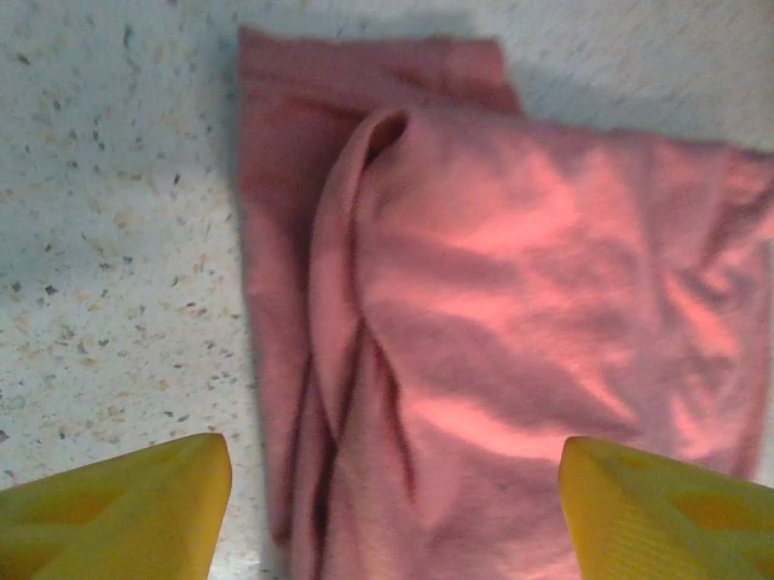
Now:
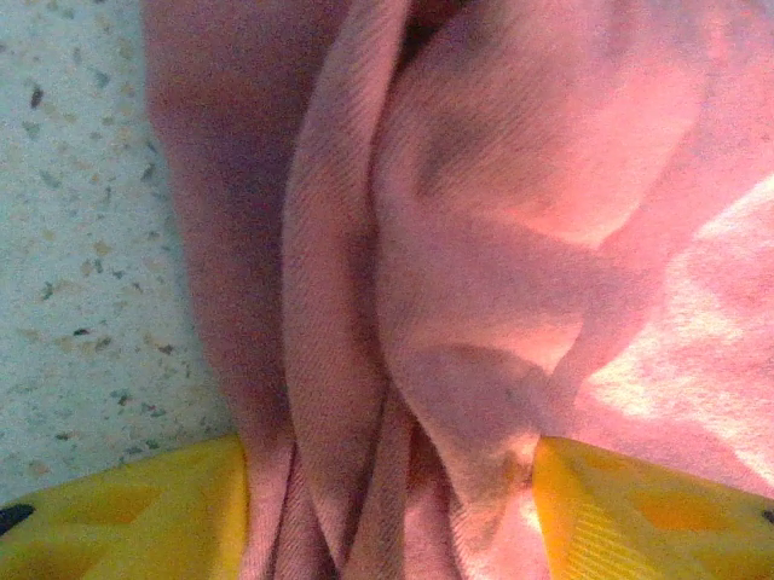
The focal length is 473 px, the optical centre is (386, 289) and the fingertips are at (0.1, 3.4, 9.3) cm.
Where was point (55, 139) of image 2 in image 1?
[184, 200]
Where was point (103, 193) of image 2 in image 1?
[206, 228]
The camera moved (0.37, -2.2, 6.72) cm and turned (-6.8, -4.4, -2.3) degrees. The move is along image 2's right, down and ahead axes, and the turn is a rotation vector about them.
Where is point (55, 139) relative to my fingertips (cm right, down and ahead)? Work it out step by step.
In image 1: (184, 200)
Lens distortion: small
With the camera's turn undone = (184, 200) rotated by (6.8, 4.4, 2.3) degrees = (225, 136)
Disparity in x = 225 − 55 = 170 px
Pixels from centre = 225 − 386 = -161 px
Depth = (focal length × move right − pixels from centre × move ahead) / disparity = (473 × 0.37 − (-161) × 6.72) / 170 = (175.01 − (-1081.92)) / 170 = 1256.93 / 170 = 7.4 cm
Right of the camera = (x − centre x) × depth / focal length = (55 − 386) × 7.4 / 473 = -5.2 cm
Down from the camera = (y − centre y) × depth / focal length = (139 − 289) × 7.4 / 473 = -2.3 cm
From the fingertips = (right, down, depth) − fingertips = (-5.2, -2.3, 7.4) − (0.1, 3.4, 9.3) = (-5.3, -5.7, -1.9) cm
Between the fingers? no
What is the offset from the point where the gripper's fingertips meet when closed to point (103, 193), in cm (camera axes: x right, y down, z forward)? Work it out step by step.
In image 1: (206, 228)
Lens distortion: small
With the camera's turn undone = (206, 228) rotated by (6.8, 4.4, 2.3) degrees = (247, 166)
Disparity in x = 247 − 103 = 144 px
Pixels from centre = 247 − 386 = -139 px
Depth = (focal length × move right − pixels from centre × move ahead) / disparity = (473 × 0.37 − (-139) × 6.72) / 144 = (175.01 − (-934.08)) / 144 = 1109.09 / 144 = 7.7 cm
Right of the camera = (x − centre x) × depth / focal length = (103 − 386) × 7.7 / 473 = -4.6 cm
Down from the camera = (y − centre y) × depth / focal length = (193 − 289) × 7.7 / 473 = -1.6 cm
From the fingertips = (right, down, depth) − fingertips = (-4.6, -1.6, 7.7) − (0.1, 3.4, 9.3) = (-4.7, -5.0, -1.6) cm
Between the fingers? no
